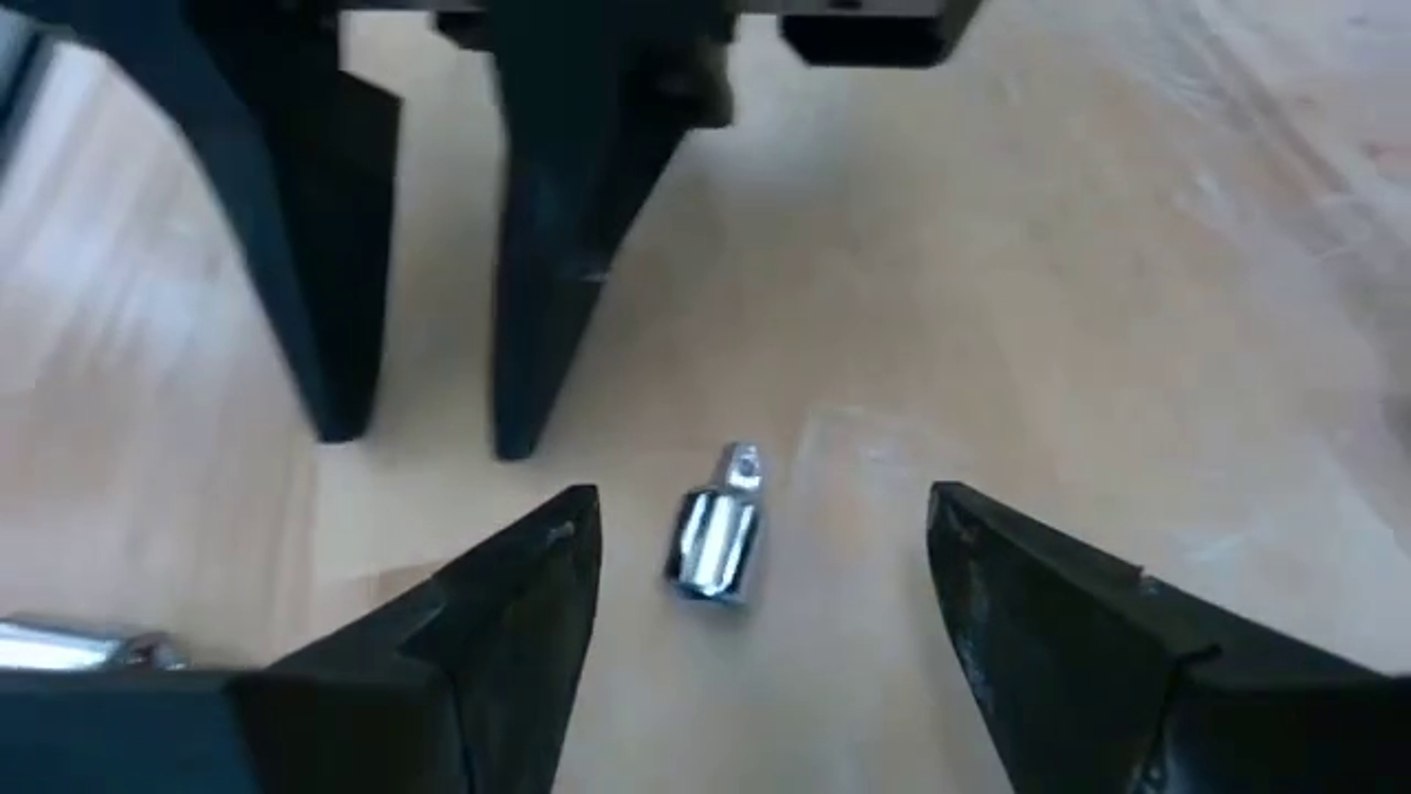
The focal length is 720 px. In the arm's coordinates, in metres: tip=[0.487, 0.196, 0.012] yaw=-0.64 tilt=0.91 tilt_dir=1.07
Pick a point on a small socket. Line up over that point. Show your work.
Small socket: at (717, 543)
Going straight down, the gripper lands at: (778, 548)
Error right in the picture ≈ -0.010 m
Error up in the picture ≈ 0.000 m
Picture right, in the arm's axes = (cos(yaw), sin(yaw)) = (cos(-0.64), sin(-0.64)) = (0.802, -0.597)
Picture up, in the arm's axes = (-sin(yaw), cos(yaw)) = (0.597, 0.802)
Move = error right × picture right + error up × picture up = -0.010 × (0.802, -0.597) + 0.000 × (0.597, 0.802) = (-0.008, 0.006) m
Target = tip + move = (0.487, 0.196) + (-0.008, 0.006) = (0.479, 0.202) m
Distance to move = √((-0.008)² + 0.006²) = 0.010 m
Already lined up (within 0.02 m)? 0.010 < 0.02, so yes
